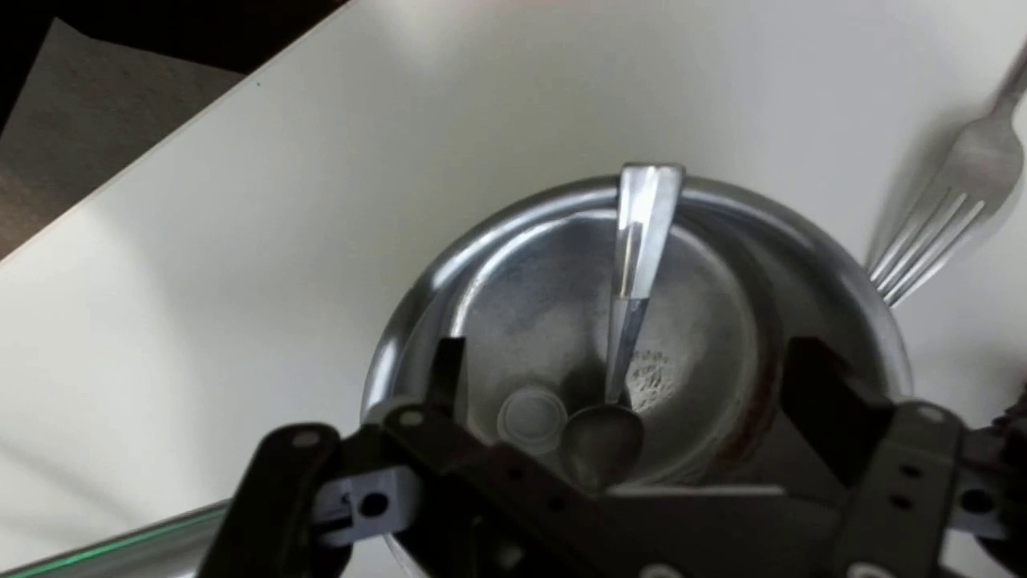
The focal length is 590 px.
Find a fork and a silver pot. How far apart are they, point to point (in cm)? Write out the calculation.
Fork: pixel (968, 189), depth ≈ 21.6 cm
Silver pot: pixel (761, 283), depth ≈ 21.4 cm
Difference across the image ≈ 8.4 cm
Depth difference = 21.6 - 21.4 = 0.2 cm
Distance = √(difference across the image² + depth difference²) = √(8.4² + 0.2²) = 8.4 cm
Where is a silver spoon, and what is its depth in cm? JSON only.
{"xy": [604, 432], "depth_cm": 22.6}
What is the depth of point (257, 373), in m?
0.26
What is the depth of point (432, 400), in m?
0.12
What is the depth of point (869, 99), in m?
0.22
